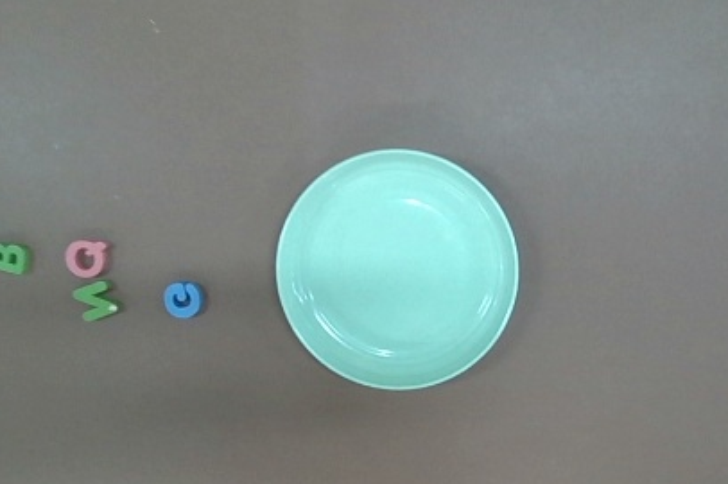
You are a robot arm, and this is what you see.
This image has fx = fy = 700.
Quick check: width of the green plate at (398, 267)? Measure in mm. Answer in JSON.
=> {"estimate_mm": 196}
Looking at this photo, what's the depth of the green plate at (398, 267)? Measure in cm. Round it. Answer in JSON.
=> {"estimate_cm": 59}
